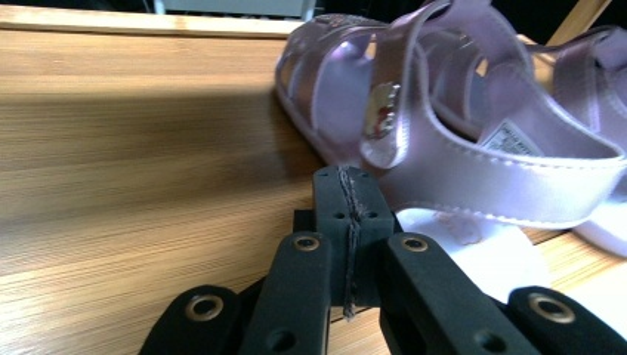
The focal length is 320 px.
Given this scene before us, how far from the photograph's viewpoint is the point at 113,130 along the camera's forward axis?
135 mm

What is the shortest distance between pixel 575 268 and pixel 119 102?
0.712ft

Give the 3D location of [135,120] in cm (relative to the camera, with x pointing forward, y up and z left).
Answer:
(14.2, 2.6, 7.9)

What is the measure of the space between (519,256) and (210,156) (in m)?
0.133

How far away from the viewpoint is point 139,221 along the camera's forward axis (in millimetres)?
110

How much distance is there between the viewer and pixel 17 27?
0.166 metres

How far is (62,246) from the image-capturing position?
98mm

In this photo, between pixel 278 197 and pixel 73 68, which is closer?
pixel 278 197

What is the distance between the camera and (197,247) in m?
0.108

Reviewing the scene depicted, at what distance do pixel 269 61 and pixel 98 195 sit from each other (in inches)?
5.14

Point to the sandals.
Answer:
(444, 126)

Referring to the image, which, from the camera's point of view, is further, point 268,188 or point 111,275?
point 268,188

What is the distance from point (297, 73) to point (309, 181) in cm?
5.3

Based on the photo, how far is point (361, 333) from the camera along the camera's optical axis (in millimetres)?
98

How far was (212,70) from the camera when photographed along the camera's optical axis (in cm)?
18.2

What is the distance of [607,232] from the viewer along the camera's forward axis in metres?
0.145

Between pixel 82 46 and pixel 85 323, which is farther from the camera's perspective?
pixel 82 46

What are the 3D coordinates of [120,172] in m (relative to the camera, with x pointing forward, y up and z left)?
(0.121, 0.002, 0.074)
